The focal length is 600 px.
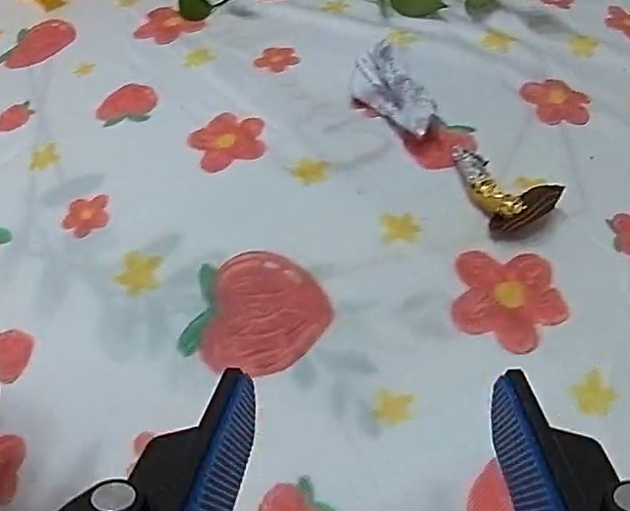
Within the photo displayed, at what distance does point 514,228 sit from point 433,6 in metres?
0.232

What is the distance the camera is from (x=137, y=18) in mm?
517

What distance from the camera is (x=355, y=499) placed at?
262 millimetres

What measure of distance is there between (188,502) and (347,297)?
246mm

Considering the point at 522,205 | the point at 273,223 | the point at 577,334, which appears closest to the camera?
the point at 577,334

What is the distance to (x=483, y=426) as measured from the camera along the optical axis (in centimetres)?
27.7

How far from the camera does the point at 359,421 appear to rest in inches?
11.22

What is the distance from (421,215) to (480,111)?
0.355 feet

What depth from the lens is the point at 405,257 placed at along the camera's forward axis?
1.112 ft

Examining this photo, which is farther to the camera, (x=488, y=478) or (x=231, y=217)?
(x=231, y=217)

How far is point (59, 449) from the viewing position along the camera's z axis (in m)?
0.284

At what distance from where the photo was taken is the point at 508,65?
1.435 ft

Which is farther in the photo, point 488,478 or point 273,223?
point 273,223

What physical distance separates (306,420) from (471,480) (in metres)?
0.085

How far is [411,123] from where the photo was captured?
14.62 inches

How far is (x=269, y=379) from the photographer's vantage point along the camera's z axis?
301 millimetres

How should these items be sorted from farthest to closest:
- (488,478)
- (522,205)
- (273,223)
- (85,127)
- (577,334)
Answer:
1. (85,127)
2. (273,223)
3. (522,205)
4. (577,334)
5. (488,478)

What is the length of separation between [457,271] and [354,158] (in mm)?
107

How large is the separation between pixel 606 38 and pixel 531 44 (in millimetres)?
78

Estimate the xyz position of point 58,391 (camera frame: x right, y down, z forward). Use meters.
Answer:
(-0.142, 0.075, 0.303)

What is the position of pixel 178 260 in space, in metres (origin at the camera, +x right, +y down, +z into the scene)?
(-0.081, 0.003, 0.349)

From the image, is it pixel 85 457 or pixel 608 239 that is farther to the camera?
pixel 608 239

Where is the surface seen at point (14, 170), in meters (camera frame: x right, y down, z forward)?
(-0.227, -0.061, 0.407)
